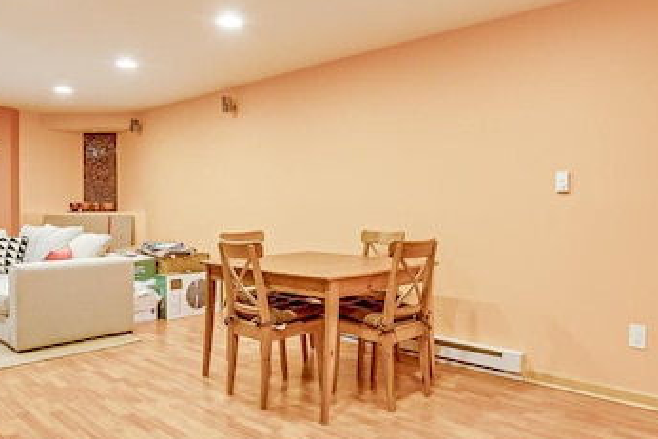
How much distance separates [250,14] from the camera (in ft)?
11.5

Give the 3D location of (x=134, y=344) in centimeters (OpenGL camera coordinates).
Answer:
(-151, -96, -436)

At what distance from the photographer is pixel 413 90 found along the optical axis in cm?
404

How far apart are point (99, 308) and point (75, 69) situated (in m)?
2.17

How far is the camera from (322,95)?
15.5ft

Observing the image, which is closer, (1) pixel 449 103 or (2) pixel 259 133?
(1) pixel 449 103

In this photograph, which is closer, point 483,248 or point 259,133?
point 483,248

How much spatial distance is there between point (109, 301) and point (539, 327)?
3238mm

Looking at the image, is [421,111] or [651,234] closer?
[651,234]

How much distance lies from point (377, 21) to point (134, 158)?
4.81m

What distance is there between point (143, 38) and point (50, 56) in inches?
39.2

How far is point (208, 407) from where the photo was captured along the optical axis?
303 centimetres

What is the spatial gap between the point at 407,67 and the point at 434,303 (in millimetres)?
1729

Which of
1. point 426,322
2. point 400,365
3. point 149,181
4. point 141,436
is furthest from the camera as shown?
point 149,181

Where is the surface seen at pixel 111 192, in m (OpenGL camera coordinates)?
(-3.04, 0.38, -7.84)

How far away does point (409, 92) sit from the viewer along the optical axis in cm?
406

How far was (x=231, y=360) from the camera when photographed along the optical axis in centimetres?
316

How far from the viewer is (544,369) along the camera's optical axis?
3.39 metres

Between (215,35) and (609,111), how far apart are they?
264 cm

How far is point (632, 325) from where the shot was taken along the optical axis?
3.04 meters

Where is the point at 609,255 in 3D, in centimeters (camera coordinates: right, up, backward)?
(158, -20, -312)

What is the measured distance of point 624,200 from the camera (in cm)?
305

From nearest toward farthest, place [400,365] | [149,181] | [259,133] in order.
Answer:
[400,365] → [259,133] → [149,181]
